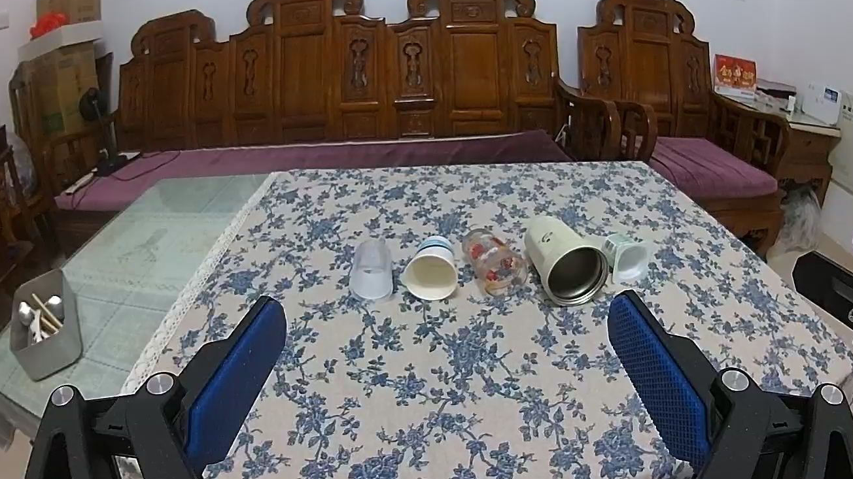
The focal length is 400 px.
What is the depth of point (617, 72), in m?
1.615
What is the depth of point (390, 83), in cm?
159.0
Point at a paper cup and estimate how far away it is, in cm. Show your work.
Location: (428, 275)
Opposite edges: (413, 256), (457, 284)
Size in the image = sqrt((457 - 413)^2 + (284 - 256)^2) = 52 px
Actual size ≈ 7.1 cm
Depth = focal length * actual size / size in the image = 400 * 7.1 / 52 = 54.6 cm
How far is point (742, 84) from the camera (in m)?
1.582
